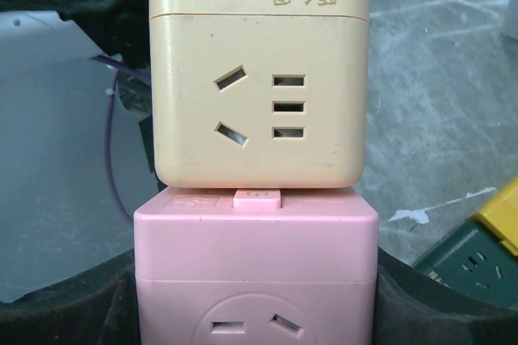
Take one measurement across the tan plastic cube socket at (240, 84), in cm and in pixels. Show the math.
Physical span ≈ 5.2 cm
Endpoints: (153, 84), (365, 84)
Span in pixels = 365 - 153 = 212 px
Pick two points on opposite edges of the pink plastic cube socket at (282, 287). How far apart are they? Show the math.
Physical span ≈ 5.6 cm
Endpoints: (136, 287), (375, 287)
Span in pixels = 375 - 136 = 239 px
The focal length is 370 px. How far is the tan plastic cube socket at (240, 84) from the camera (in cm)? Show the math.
Distance from the camera = focal length × physical span / span in pixels = 370 × 5.2 / 212 = 9.1 cm
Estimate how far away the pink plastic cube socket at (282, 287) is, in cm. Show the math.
Distance from the camera = focal length × physical span / span in pixels = 370 × 5.6 / 239 = 8.7 cm
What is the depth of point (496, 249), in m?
0.241
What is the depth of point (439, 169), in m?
0.310
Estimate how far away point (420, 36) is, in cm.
32.3
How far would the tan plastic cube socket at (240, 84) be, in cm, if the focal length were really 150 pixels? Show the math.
Distance from the camera = focal length × physical span / span in pixels = 150 × 5.2 / 212 = 3.7 cm
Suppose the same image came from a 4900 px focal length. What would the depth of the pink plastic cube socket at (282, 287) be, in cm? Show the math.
Distance from the camera = focal length × physical span / span in pixels = 4900 × 5.6 / 239 = 114.8 cm
